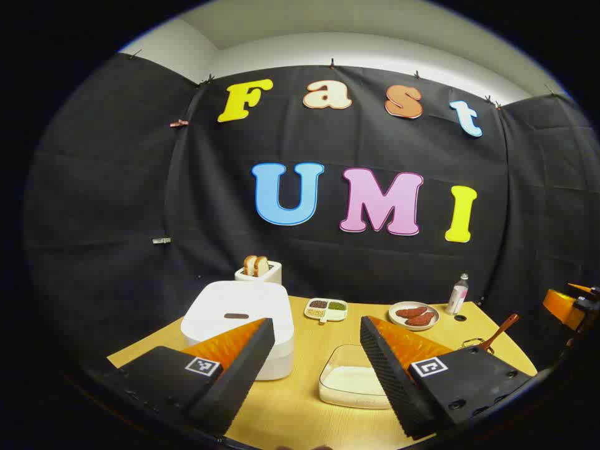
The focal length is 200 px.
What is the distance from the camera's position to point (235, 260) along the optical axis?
928 millimetres

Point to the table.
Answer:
(301, 400)

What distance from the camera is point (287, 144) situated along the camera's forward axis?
85.0 cm

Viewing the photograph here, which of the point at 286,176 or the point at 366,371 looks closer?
the point at 366,371

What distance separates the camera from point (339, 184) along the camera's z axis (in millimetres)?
827

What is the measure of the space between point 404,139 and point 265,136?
647 millimetres

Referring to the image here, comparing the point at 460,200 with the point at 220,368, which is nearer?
the point at 220,368

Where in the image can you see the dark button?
(237,316)

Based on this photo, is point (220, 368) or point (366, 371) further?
point (366, 371)

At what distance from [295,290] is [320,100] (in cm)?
104.2

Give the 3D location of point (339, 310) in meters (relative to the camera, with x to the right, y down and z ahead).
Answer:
(0.145, 0.365, 0.680)

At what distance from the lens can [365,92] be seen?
742 mm

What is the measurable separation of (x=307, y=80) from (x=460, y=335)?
1.43 meters

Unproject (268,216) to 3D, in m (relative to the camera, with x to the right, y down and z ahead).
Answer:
(-0.143, -0.043, 0.893)

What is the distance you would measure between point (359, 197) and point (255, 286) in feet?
1.88

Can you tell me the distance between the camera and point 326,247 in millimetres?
857

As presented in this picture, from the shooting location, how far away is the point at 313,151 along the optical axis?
835 mm

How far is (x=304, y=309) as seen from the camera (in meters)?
0.71

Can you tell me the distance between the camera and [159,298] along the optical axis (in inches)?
31.94
